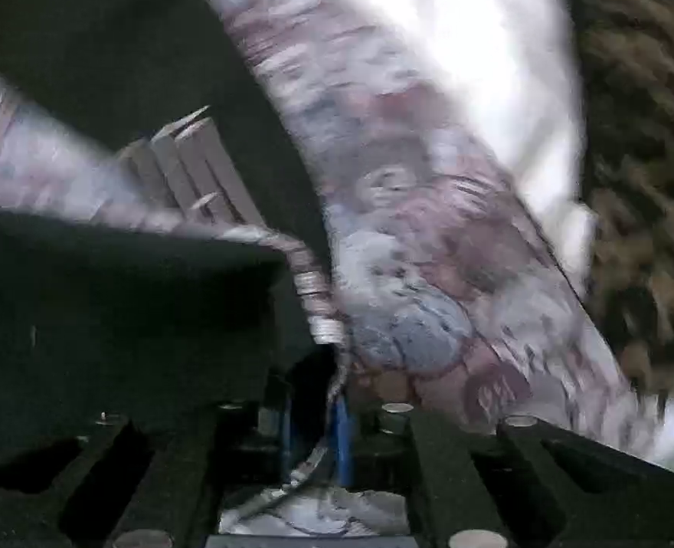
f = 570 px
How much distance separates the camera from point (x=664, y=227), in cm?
Approximately 21.3 cm.

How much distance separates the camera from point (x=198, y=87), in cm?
Approximately 23.0 cm.

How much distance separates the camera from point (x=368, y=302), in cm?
Approximately 20.3 cm.

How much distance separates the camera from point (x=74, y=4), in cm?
Approximately 23.4 cm.

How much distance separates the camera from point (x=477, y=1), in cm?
Approximately 26.1 cm.

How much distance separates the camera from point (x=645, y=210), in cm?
Approximately 21.8 cm.

